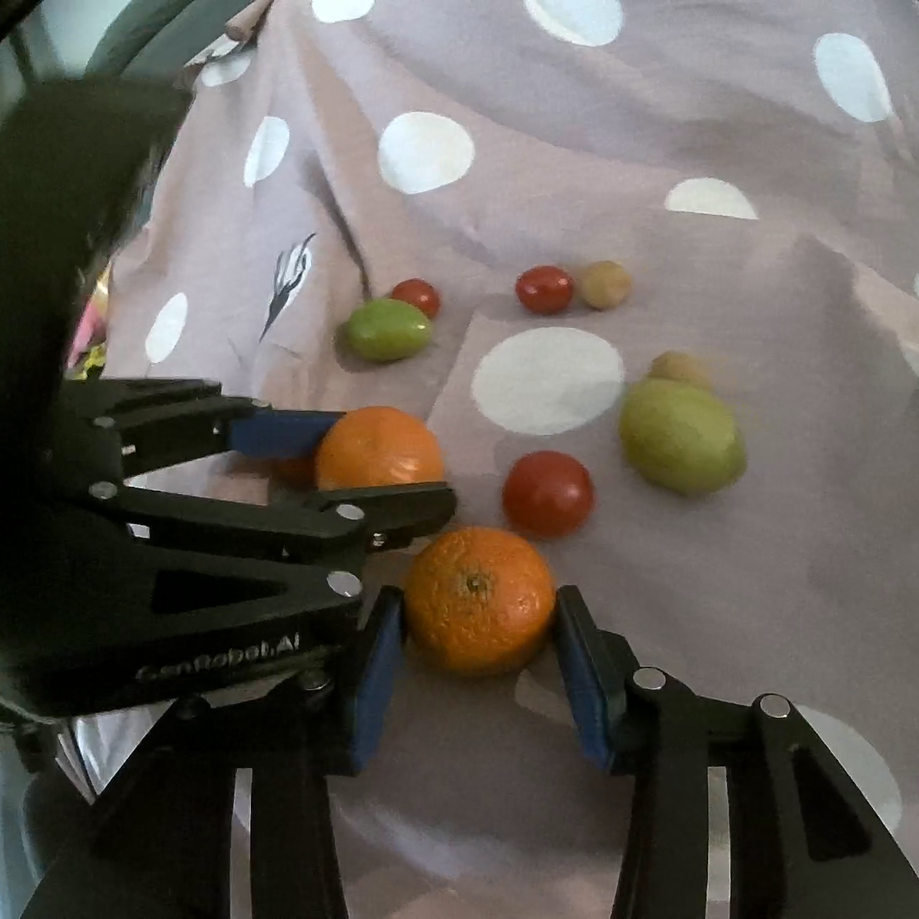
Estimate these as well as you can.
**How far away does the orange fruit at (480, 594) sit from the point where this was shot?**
101 millimetres

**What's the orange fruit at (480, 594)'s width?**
38 millimetres

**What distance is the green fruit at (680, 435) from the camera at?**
122 millimetres

